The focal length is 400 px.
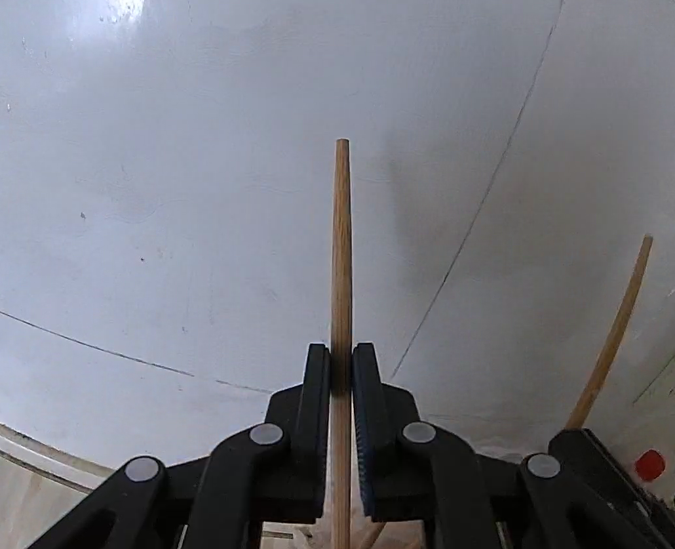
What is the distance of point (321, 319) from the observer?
0.20 meters

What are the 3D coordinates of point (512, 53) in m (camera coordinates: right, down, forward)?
(0.068, -0.084, 0.126)

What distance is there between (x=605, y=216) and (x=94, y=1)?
0.25 meters

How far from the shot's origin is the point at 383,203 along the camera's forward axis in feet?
0.54

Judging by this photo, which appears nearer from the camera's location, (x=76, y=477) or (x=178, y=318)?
(x=178, y=318)

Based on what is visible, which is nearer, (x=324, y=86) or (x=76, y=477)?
(x=324, y=86)

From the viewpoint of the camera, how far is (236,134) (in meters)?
0.14

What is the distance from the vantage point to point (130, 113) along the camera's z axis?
5.36 inches

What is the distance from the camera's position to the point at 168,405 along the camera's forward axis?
24.1cm

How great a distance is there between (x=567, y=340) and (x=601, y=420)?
0.468 feet

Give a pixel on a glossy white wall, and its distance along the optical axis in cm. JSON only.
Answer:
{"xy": [268, 66], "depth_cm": 13.0}

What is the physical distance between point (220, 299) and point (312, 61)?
0.12 metres

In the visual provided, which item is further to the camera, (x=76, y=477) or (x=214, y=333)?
(x=76, y=477)

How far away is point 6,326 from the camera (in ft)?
0.66

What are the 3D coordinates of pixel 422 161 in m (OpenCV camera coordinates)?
(0.034, -0.045, 0.153)

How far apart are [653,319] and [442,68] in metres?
0.23

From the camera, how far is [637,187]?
158 millimetres

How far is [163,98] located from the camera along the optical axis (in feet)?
0.44

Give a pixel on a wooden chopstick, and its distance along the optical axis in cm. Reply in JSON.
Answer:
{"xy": [341, 264], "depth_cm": 12.5}
